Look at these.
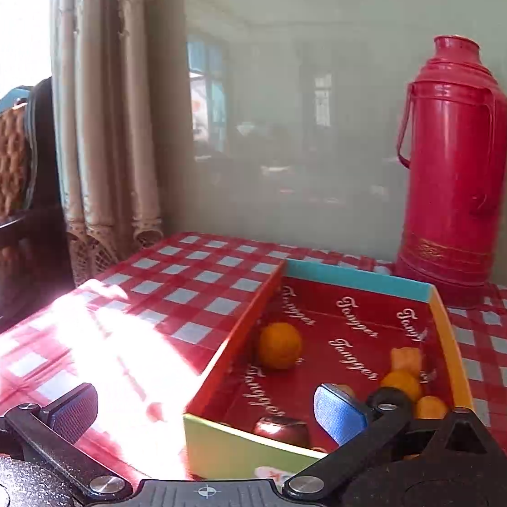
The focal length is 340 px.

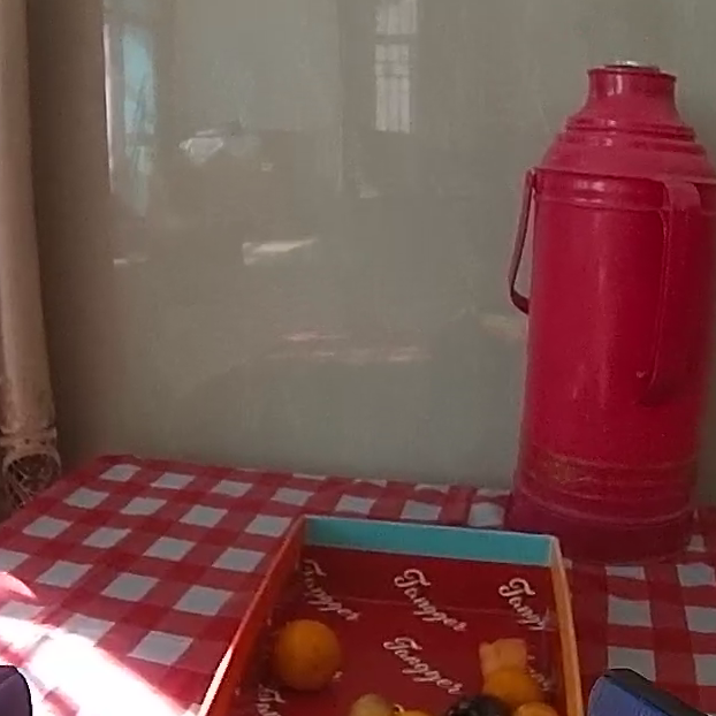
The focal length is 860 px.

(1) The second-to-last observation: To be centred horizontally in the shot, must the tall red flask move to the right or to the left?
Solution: left
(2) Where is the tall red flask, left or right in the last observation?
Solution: right
